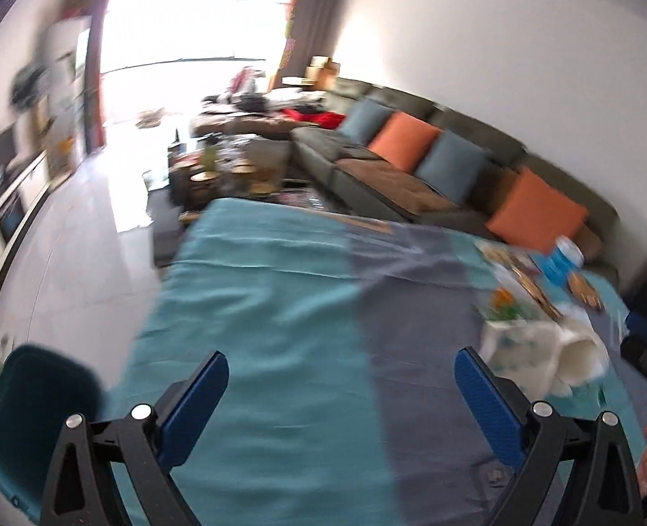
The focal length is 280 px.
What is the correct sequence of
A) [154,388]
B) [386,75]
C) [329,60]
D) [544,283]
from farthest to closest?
1. [329,60]
2. [386,75]
3. [544,283]
4. [154,388]

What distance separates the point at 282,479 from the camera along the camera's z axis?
135mm

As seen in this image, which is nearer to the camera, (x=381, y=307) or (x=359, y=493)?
(x=359, y=493)

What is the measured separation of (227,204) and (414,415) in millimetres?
335

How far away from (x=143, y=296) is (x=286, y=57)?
3.306 metres

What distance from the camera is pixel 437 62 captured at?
1.789 metres

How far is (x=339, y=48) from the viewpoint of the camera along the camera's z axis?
2.877m

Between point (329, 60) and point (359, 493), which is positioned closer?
point (359, 493)

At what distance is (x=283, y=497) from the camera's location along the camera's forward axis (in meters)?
0.125

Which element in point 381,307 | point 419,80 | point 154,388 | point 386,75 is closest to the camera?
point 154,388

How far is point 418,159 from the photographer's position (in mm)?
1691

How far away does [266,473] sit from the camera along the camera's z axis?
0.136 meters

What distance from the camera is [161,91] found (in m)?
3.366

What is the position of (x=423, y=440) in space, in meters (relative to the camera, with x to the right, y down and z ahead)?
(0.073, 0.131, 0.168)

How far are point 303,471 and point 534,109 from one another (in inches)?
82.18

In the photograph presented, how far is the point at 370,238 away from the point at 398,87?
101.46 inches

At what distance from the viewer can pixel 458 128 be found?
1.598 metres

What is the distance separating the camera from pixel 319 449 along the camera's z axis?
0.155m

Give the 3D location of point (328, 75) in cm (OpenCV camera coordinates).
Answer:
(2.9, -238.0, 299.6)

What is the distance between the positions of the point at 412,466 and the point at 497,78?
7.373ft

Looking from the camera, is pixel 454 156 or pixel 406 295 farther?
pixel 454 156

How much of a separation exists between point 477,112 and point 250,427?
7.326 feet

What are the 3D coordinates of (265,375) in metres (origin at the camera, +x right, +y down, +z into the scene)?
(-0.044, 0.082, 0.192)
